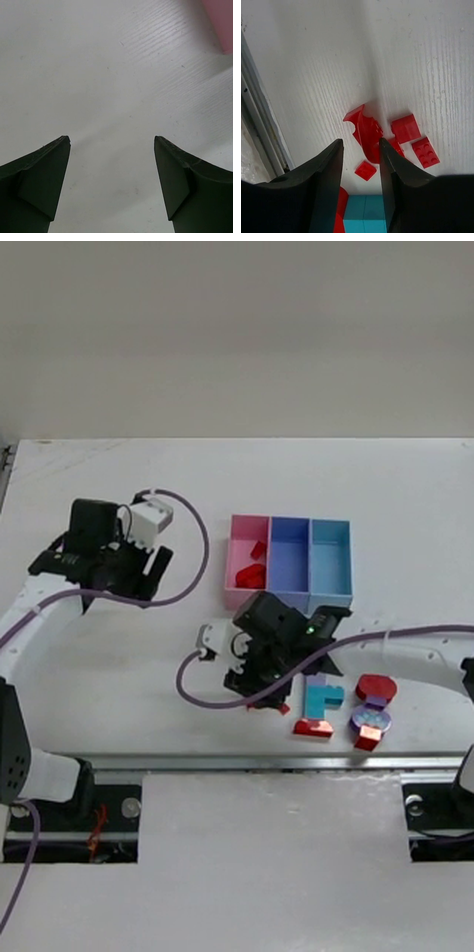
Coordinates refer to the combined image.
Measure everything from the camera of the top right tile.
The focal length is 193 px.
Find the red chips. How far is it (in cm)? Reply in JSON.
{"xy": [405, 128], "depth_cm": 15.7}
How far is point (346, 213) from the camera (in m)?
0.18
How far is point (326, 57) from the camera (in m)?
0.15
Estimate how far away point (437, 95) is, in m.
0.16
